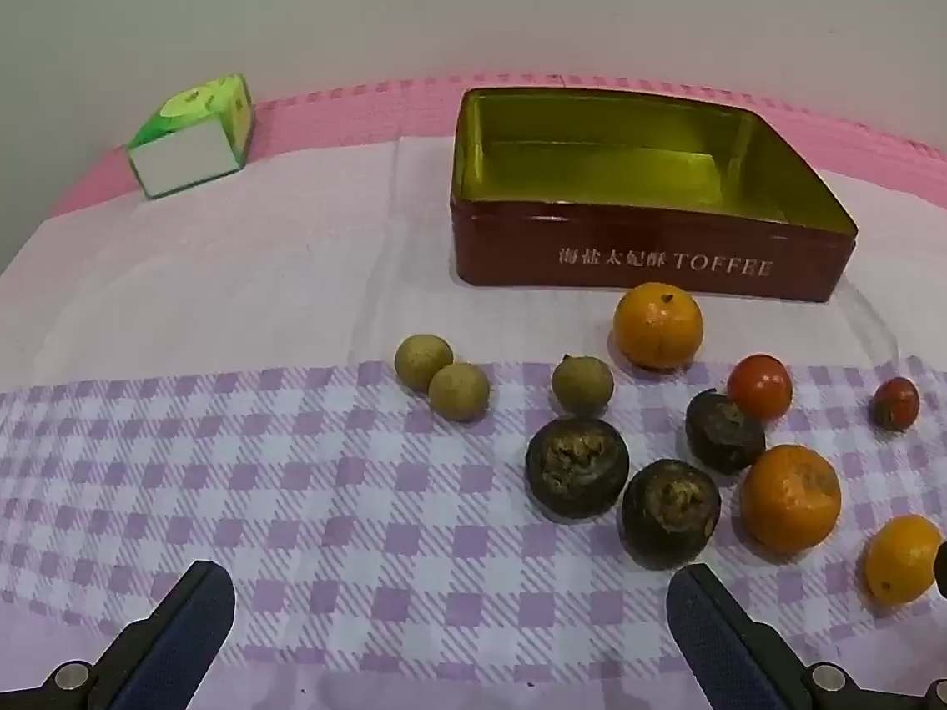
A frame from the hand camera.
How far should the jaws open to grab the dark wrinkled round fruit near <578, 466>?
around 38 millimeters
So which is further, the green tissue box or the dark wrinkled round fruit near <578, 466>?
the green tissue box
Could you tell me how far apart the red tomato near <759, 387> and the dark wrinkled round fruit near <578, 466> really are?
around 92 millimeters
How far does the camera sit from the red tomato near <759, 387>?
around 190 millimeters
